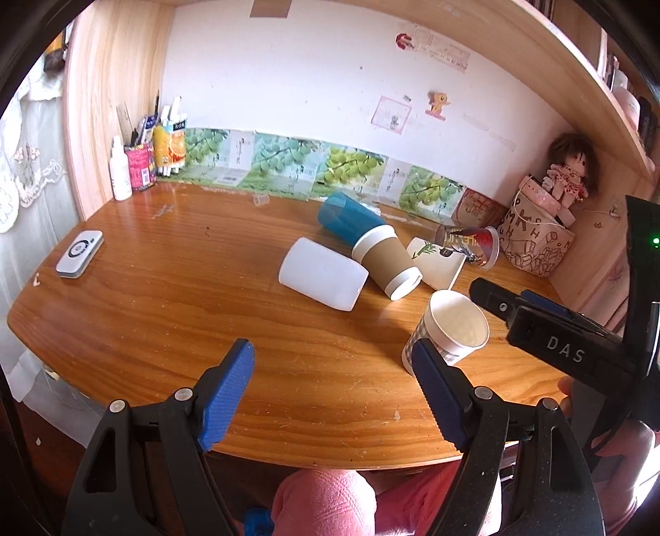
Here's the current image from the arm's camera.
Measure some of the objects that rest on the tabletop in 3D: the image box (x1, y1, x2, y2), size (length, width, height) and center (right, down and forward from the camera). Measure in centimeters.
- white plastic cup: [278, 237, 368, 311]; [8.9, 4.4, 5.6]; [-1.0, 1.7, 28.7] cm

